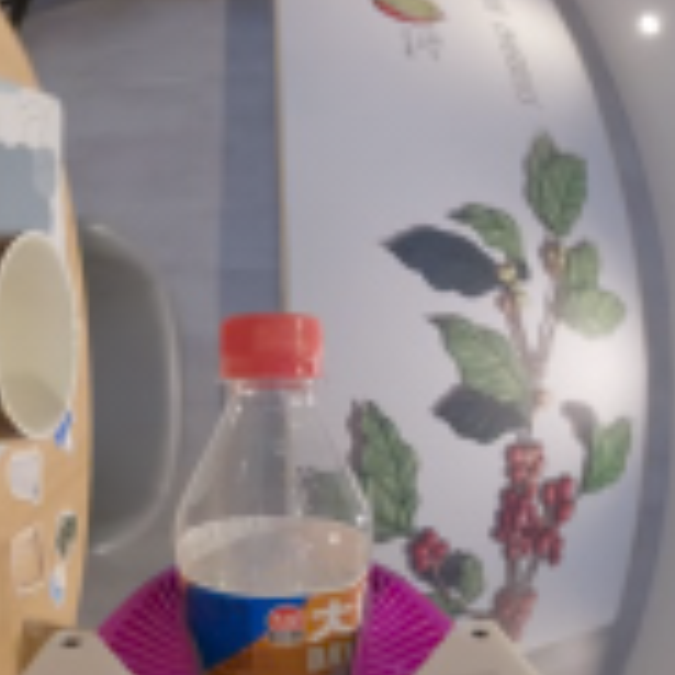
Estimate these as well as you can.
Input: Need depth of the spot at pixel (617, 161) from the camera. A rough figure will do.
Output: The spot at pixel (617, 161) sits about 1.5 metres away.
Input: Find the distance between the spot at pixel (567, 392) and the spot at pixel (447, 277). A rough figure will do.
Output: roughly 0.5 metres
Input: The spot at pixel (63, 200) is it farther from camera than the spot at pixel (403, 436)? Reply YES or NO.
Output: NO
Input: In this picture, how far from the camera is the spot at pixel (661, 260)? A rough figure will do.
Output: I'd estimate 1.5 metres.
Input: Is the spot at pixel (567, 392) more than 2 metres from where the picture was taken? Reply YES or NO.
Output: NO
